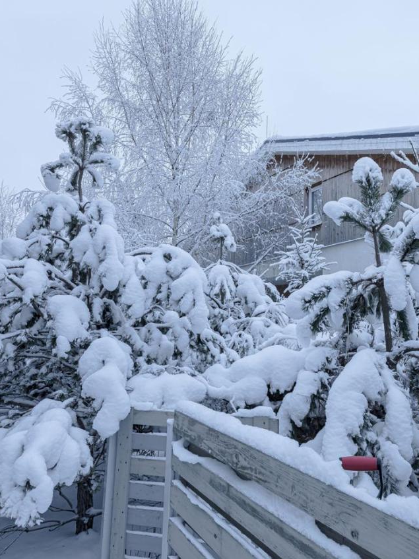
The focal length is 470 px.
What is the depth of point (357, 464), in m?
1.59
